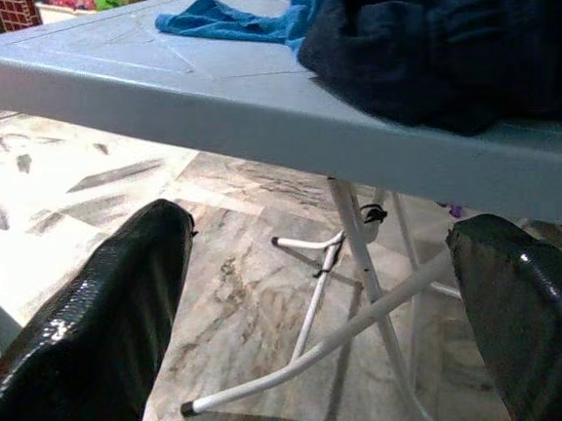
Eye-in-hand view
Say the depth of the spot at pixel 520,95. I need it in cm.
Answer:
20.0
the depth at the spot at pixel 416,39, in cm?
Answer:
19.8
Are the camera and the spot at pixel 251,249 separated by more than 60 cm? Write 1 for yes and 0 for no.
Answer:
1
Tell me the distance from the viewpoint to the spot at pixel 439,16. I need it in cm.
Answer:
19.6
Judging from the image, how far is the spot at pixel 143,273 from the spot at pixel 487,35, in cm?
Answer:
19.5
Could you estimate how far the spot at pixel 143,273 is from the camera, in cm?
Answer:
7.0
